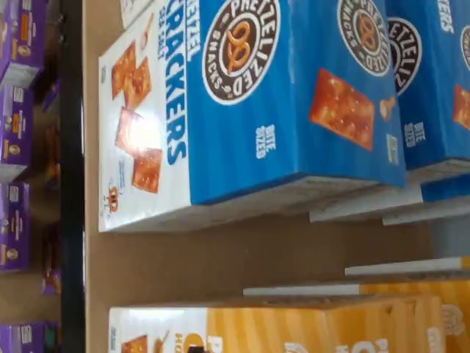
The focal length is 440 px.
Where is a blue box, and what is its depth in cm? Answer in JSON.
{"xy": [291, 99], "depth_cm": 17.6}
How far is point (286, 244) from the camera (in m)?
0.441
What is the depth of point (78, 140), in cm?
36.5
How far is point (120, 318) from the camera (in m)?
0.304
